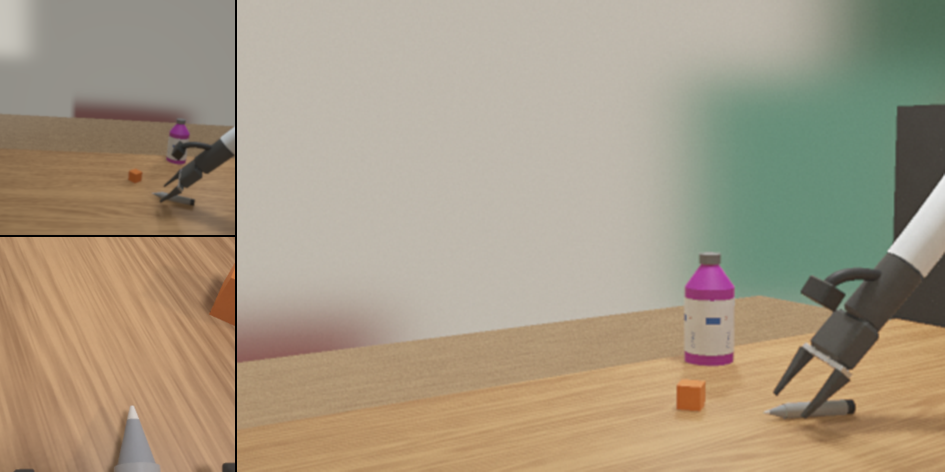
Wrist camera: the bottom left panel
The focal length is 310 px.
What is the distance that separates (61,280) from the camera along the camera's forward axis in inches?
6.64

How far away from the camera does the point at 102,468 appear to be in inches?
4.81

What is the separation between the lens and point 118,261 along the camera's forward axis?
0.594 ft

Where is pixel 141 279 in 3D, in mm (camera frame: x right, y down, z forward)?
(13, -42, 176)

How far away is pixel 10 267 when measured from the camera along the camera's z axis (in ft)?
0.556

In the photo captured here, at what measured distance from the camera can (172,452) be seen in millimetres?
129

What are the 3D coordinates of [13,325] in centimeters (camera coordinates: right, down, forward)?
(-5.1, -1.4, 15.0)

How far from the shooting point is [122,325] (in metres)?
0.158

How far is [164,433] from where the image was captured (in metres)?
0.132

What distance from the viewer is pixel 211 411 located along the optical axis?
14.0 cm

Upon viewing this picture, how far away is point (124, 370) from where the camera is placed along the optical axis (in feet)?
0.476
